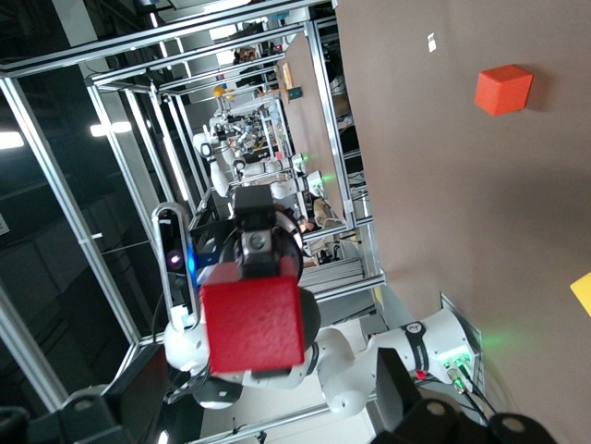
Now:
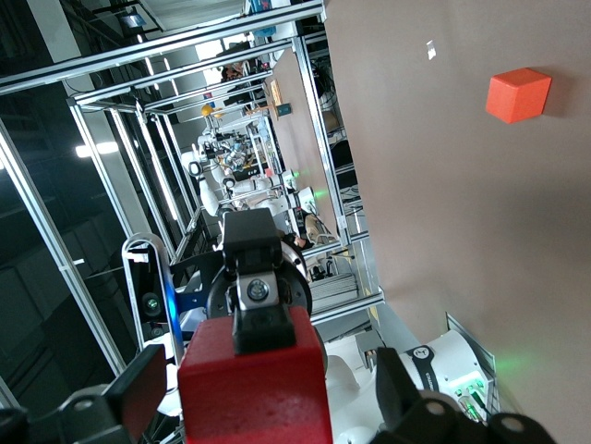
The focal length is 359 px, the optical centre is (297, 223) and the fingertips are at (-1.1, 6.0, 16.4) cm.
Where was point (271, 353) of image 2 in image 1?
[265, 280]
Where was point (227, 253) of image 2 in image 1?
[236, 216]
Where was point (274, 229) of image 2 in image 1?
[272, 200]
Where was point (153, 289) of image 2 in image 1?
[175, 249]
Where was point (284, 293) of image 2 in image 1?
[277, 246]
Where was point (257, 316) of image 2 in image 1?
[255, 258]
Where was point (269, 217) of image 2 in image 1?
[268, 191]
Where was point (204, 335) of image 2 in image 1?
[219, 271]
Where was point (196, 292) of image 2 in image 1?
[210, 253]
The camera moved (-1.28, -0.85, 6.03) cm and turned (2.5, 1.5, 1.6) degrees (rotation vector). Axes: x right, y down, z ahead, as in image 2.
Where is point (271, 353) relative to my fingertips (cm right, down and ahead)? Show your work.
In image 1: (265, 280)
Lens distortion: small
Corrected for the turn = (265, 280) rotated by (-2.5, -1.5, -1.6) degrees = (257, 297)
Shift in y = 297 − 353 = -56 px
Pixels from centre = 297 − 223 = 74 px
Depth = (focal length × move down − pixels from centre × move ahead) ÷ shift = (359 × (-0.85) − 74 × 6.03) ÷ (-56) = (-305.15 − 446.22) ÷ (-56) = -751.37 ÷ (-56) = 13.4 cm
Right of the camera = (x − centre x) × depth ÷ focal length = (271 − 297) × 13.4 ÷ 359 = -1.0 cm
Down from the camera = (y − centre y) × depth ÷ focal length = (353 − 223) × 13.4 ÷ 359 = 4.9 cm
From the fingertips = (right, down, depth) − fingertips = (-1.0, 4.9, 13.4) − (-1.1, 6.0, 16.4) = (0.1, -1.1, -3.0) cm
Would closing now pinch that exact spot? maybe
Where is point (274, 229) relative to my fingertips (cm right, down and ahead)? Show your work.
In image 1: (272, 200)
Lens distortion: small
Corrected for the turn = (272, 200) rotated by (-2.5, -1.5, -1.6) degrees = (262, 216)
Shift in y = 216 − 229 = -13 px
Pixels from centre = 216 − 223 = -7 px
Depth = (focal length × move down − pixels from centre × move ahead) ÷ shift = (359 × (-0.85) − (-7) × 6.03) ÷ (-13) = (-305.15 − (-42.21)) ÷ (-13) = -262.94 ÷ (-13) = 20.2 cm
Right of the camera = (x − centre x) × depth ÷ focal length = (274 − 297) × 20.2 ÷ 359 = -1.3 cm
Down from the camera = (y − centre y) × depth ÷ focal length = (229 − 223) × 20.2 ÷ 359 = 0.3 cm
From the fingertips = (right, down, depth) − fingertips = (-1.3, 0.3, 20.2) − (-1.1, 6.0, 16.4) = (-0.2, -5.7, 3.8) cm
Would closing now pinch that exact spot? no
